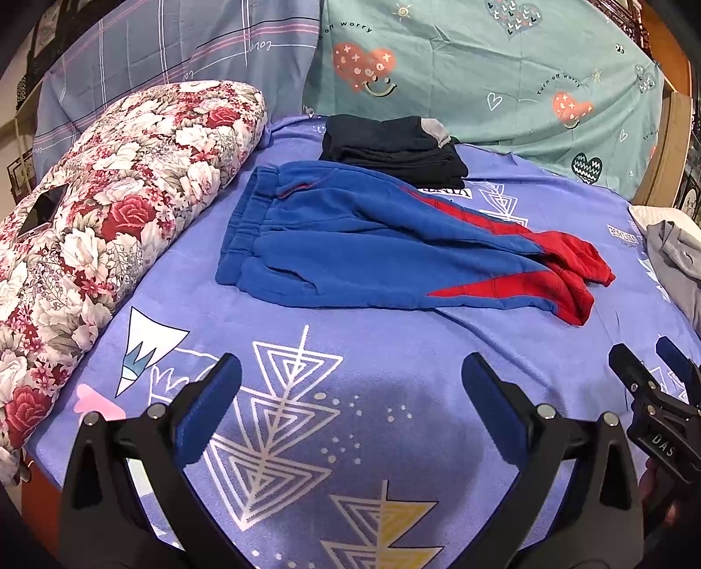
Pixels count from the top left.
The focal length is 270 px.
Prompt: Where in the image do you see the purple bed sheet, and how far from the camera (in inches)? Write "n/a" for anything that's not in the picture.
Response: <351, 350>, 9.6 inches

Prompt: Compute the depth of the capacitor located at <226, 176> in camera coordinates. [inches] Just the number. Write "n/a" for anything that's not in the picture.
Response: n/a

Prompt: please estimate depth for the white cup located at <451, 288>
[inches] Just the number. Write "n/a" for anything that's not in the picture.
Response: n/a

